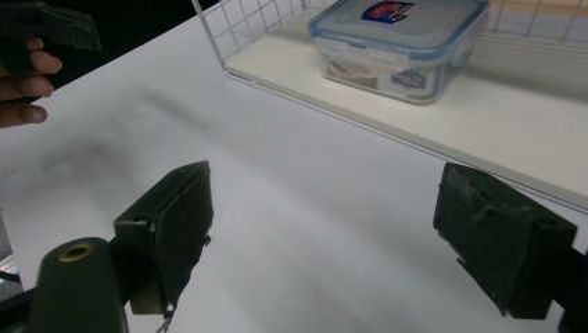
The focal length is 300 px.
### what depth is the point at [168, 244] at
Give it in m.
0.069

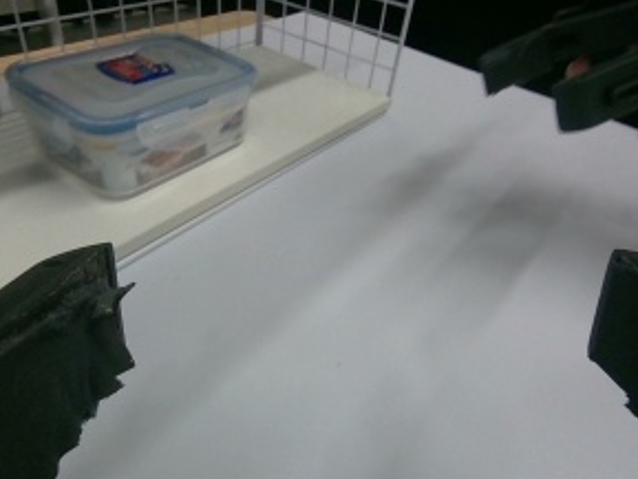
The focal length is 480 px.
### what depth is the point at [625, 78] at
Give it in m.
0.206

